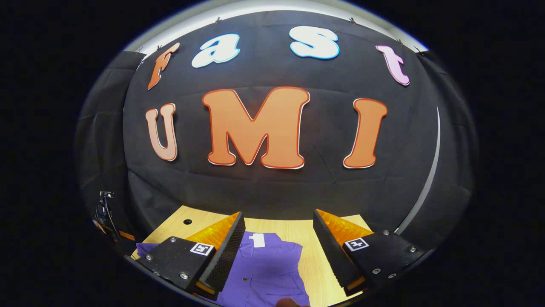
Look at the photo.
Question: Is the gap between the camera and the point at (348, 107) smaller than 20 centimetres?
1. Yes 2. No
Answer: 2.

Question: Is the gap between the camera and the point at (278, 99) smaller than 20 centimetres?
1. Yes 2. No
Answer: 2.

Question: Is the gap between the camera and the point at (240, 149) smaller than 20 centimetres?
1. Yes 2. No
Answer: 2.

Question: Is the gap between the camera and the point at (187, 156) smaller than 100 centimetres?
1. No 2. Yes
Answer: 2.

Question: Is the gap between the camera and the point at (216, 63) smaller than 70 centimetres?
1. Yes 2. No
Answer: 1.

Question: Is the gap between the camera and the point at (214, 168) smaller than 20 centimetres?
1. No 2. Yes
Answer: 1.

